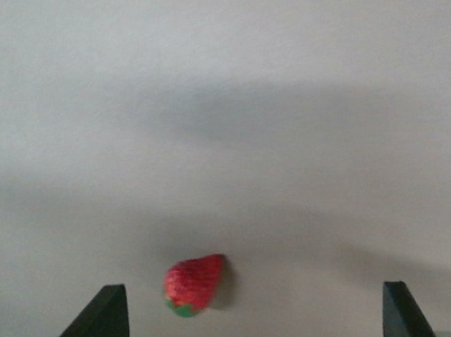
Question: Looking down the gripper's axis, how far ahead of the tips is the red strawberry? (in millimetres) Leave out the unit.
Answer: 76

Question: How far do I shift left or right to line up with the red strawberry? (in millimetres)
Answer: left by 41

